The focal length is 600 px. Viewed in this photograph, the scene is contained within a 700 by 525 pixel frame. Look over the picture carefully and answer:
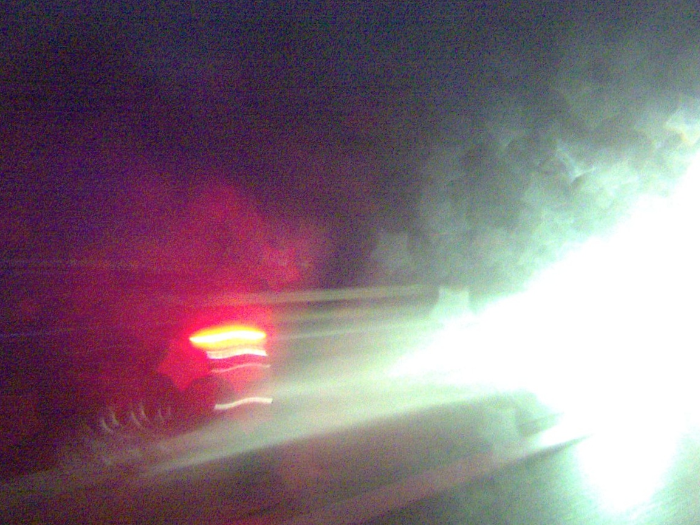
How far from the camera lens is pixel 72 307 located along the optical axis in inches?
163

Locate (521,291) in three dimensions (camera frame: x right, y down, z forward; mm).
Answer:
(7575, 1242, 26085)

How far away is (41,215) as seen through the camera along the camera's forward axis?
23.1 meters

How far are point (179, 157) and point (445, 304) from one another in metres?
9.93

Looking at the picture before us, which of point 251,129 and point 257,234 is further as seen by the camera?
point 257,234

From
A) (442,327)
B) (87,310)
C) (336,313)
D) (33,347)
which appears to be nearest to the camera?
(33,347)

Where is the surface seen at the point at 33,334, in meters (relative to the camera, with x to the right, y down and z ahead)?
(-1.93, 0.42, 3.81)

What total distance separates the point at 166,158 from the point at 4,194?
204 inches

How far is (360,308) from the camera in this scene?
17916mm

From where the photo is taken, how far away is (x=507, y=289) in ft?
88.8

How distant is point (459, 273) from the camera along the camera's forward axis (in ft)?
92.3

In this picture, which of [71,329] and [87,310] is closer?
[71,329]

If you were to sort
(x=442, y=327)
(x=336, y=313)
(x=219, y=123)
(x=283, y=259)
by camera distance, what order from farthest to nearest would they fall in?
(x=283, y=259) > (x=219, y=123) > (x=336, y=313) > (x=442, y=327)

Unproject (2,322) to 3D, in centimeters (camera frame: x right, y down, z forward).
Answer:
(-213, 35, 385)

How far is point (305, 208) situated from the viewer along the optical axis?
22907mm

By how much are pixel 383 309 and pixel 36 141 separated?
13.0 meters

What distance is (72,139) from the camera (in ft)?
62.2

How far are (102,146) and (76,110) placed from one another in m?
2.42

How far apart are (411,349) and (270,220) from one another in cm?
1508

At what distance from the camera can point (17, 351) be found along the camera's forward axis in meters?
3.62

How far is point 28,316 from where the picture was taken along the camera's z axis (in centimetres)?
409

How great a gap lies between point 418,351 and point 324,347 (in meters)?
1.61

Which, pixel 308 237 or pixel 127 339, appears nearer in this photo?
pixel 127 339
